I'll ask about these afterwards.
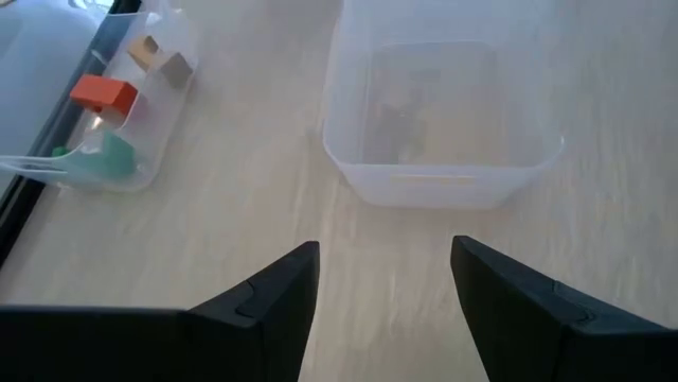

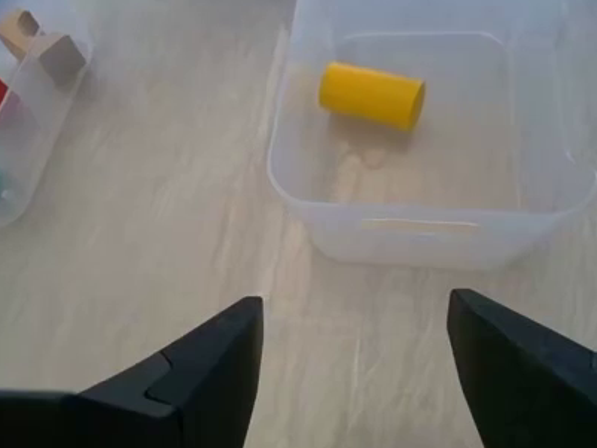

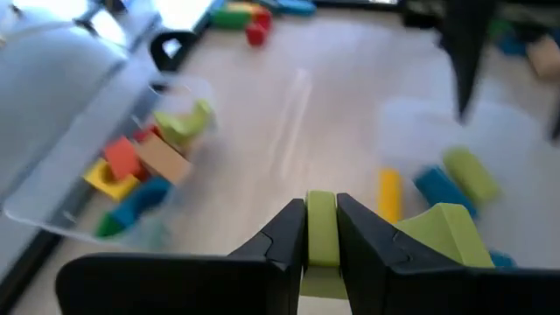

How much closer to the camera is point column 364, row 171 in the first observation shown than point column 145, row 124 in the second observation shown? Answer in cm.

13.6 cm

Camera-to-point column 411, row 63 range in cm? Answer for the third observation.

approx. 42.5 cm

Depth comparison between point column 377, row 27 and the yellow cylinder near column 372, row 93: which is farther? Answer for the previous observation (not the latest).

point column 377, row 27

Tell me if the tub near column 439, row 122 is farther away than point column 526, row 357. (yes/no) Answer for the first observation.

yes

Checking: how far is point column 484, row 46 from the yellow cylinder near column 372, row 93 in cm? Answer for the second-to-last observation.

approx. 10.1 cm

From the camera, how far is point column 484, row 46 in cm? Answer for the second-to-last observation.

approx. 33.2 cm

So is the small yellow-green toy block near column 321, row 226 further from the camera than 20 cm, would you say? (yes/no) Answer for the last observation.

no

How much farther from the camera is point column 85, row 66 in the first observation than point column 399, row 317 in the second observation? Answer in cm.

12.7 cm

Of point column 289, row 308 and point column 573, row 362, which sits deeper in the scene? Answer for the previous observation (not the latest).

point column 289, row 308

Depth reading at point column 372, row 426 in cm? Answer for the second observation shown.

approx. 23.8 cm

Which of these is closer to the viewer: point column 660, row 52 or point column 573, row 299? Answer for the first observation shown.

point column 573, row 299

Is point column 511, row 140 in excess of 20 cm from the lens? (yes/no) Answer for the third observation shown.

yes

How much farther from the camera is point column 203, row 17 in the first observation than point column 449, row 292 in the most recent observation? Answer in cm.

37.7 cm

